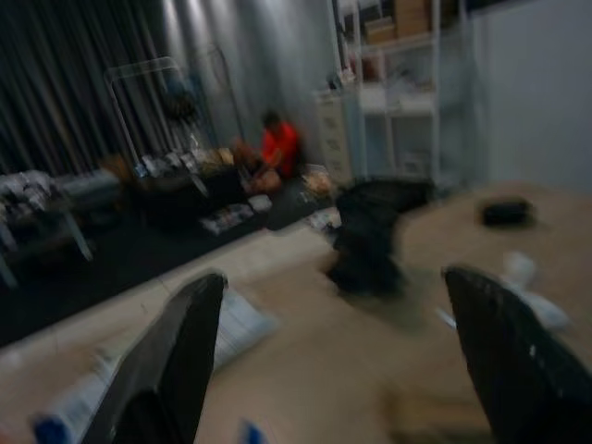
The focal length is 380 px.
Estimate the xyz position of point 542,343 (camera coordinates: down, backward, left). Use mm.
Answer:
(22, -71, -45)

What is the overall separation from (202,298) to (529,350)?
0.068m

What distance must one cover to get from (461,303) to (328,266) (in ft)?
0.984

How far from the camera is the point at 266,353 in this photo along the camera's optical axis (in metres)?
0.340

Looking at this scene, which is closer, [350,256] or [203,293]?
[203,293]

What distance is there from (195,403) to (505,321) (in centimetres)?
6.7

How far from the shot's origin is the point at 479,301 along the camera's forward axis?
89 mm

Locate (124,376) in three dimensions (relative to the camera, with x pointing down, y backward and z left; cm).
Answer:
(2.8, -7.0, 3.3)

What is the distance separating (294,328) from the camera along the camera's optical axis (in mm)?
364

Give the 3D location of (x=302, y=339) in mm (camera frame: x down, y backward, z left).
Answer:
(105, -350, 1)

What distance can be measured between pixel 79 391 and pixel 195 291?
0.298 meters

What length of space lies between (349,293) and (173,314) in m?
0.332

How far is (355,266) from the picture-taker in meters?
0.384

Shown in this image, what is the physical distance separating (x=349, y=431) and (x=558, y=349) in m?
0.215

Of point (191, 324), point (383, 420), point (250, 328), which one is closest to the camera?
point (191, 324)

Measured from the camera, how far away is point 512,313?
7.9cm

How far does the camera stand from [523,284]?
36.1cm

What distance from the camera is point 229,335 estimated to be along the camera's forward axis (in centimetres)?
36.8

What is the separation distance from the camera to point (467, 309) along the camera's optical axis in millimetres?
96

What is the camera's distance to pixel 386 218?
39.1cm

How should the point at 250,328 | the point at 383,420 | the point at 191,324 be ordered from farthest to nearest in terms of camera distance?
the point at 250,328 > the point at 383,420 > the point at 191,324

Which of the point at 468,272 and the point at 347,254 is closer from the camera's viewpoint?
the point at 468,272

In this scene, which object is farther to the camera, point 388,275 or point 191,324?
point 388,275
